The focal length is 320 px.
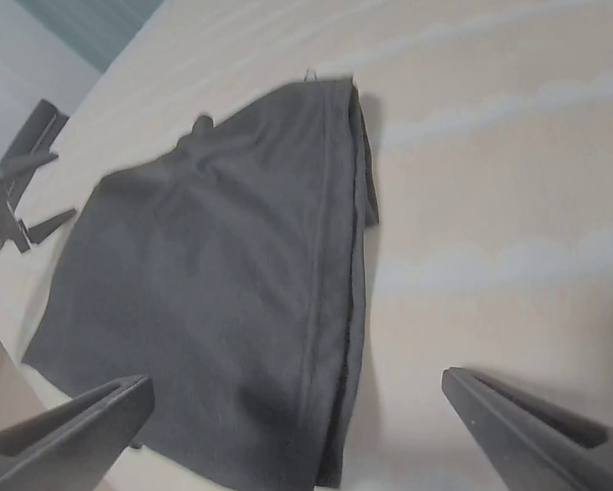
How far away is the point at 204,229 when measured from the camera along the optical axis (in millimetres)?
181

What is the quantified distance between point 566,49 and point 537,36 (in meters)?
0.019

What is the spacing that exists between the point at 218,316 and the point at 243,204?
6.1cm

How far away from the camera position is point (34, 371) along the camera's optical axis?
0.267 meters

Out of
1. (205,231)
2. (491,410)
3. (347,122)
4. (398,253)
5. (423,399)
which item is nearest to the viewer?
(491,410)

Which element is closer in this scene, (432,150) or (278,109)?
(432,150)

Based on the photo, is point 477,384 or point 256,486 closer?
point 477,384

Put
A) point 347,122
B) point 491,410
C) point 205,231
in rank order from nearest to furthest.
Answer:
point 491,410 → point 347,122 → point 205,231

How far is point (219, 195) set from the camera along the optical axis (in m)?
0.185

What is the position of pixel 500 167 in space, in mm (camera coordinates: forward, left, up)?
(120, -82, 31)

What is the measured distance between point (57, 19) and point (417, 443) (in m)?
2.791

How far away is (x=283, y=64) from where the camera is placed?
0.241 m

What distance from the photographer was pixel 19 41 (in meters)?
1.446

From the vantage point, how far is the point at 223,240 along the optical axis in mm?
171

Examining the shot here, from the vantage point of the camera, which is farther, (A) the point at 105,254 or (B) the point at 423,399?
(A) the point at 105,254

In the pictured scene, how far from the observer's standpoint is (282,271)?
146mm

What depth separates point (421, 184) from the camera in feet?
0.449

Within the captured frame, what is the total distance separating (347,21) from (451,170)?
177mm

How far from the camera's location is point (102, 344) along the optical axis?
0.192 metres

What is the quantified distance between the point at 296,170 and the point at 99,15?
2.387m

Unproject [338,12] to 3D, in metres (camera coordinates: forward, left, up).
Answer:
(0.238, -0.030, 0.202)

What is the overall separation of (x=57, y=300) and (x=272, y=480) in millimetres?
268

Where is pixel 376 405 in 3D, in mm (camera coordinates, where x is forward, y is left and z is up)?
(109, -25, -58)
